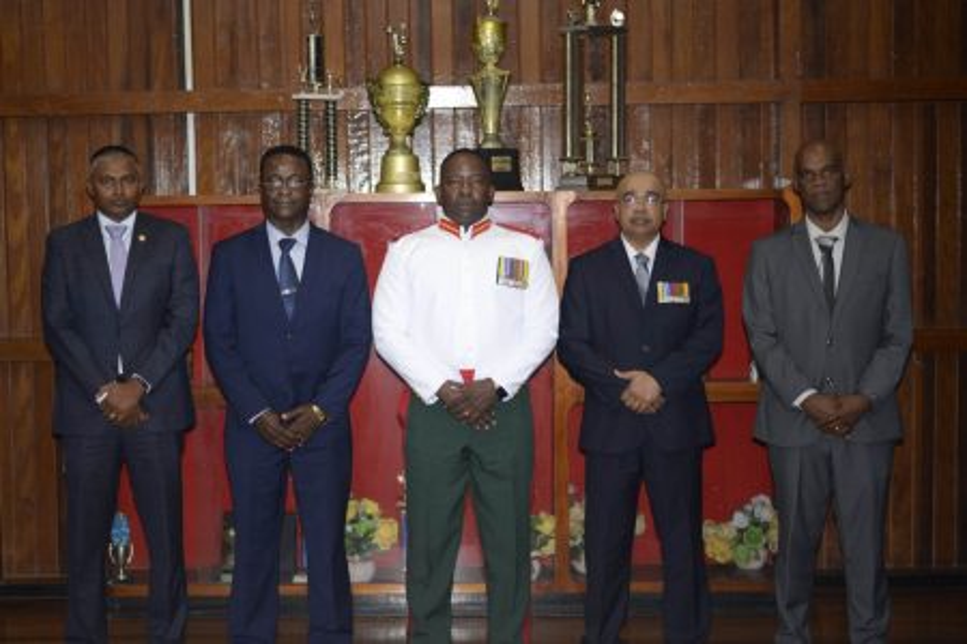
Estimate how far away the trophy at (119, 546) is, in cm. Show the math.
Endpoints: (120, 510), (120, 582)
Real size ~ 31.4 cm
Apparent size = 582 - 510 = 72 px
Focal length ~ 1180 px
Depth = focal length * real size / apparent size = 1180 * 31.4 / 72 = 514.6 cm
